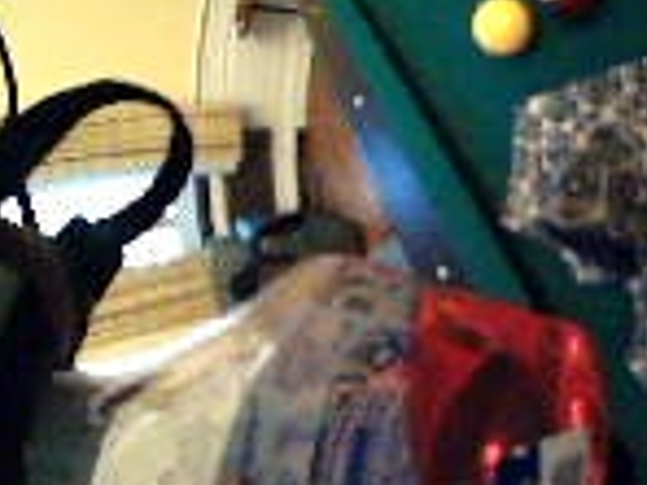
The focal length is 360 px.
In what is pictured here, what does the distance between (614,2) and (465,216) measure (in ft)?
0.847

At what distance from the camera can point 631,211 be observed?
14.6cm

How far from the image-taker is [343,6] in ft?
1.729

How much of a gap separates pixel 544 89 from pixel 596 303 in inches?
8.24

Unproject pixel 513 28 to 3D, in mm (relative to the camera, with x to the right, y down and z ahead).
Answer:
(163, -195, 250)

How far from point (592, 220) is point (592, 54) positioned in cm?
18.1

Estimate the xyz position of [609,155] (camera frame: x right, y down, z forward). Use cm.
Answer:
(14.9, -4.4, 14.2)

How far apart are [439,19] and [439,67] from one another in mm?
68

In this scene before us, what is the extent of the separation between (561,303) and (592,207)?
17.1 cm

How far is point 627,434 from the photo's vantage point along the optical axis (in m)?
0.222

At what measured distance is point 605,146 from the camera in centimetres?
14.1

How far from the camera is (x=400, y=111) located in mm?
421

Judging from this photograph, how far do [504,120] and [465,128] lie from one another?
5.8 cm

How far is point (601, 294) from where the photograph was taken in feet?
0.805

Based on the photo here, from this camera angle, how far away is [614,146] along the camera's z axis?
0.138 meters

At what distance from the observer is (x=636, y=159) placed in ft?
0.427

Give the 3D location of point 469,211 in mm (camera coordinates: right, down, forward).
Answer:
(148, -30, 342)

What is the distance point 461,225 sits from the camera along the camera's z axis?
351 mm
